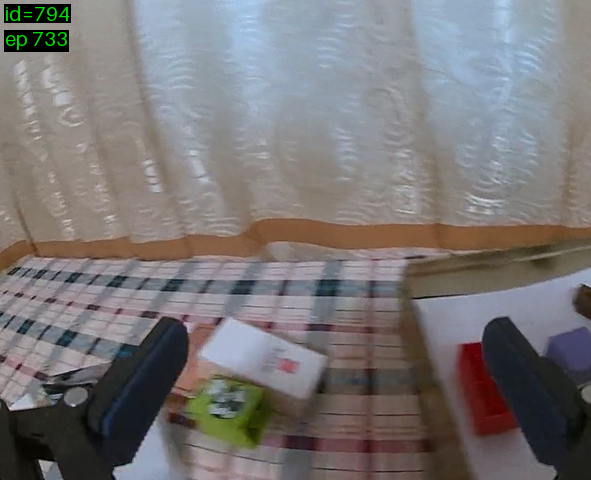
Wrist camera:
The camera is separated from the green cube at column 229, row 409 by 19.2 cm.
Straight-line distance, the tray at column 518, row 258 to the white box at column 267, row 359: 22.6 cm.
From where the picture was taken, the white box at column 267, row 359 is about 22.3 cm away.
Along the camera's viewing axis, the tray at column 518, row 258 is 26.6 cm out.
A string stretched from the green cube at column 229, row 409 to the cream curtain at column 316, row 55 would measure 28.6 cm.
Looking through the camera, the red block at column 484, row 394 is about 17.1 cm away.
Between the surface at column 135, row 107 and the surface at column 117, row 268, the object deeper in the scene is the surface at column 117, row 268.
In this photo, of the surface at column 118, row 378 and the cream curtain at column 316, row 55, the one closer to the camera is the surface at column 118, row 378.
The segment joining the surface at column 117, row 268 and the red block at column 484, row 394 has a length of 42.5 cm.
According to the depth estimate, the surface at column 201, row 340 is 26.8 cm from the camera.
